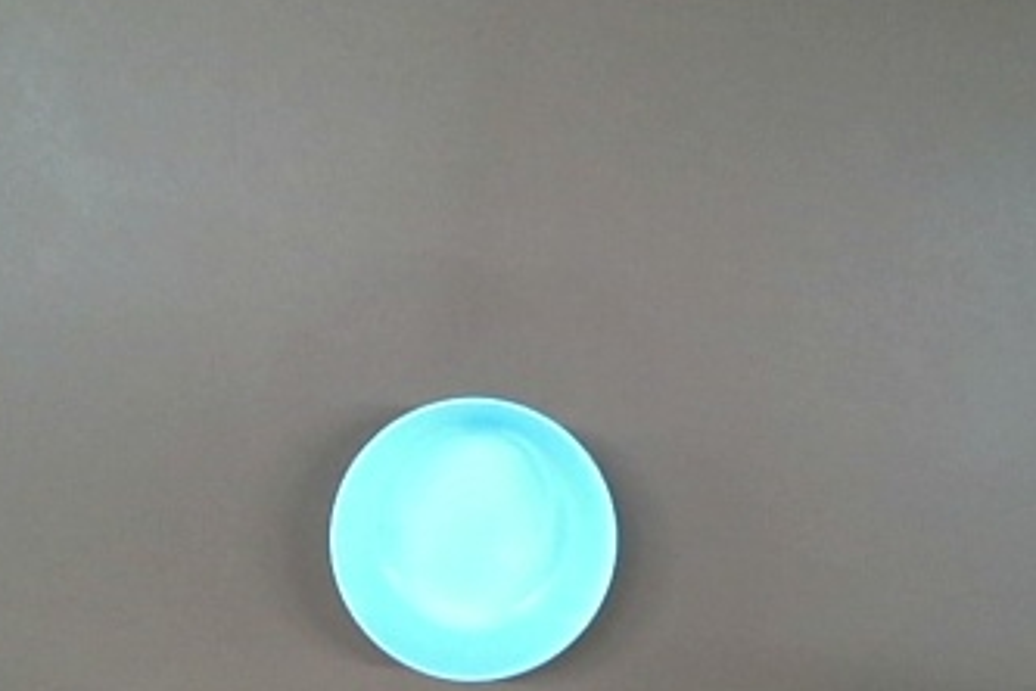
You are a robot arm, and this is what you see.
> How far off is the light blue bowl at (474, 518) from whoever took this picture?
0.544 m
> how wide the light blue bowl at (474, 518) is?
0.121 m
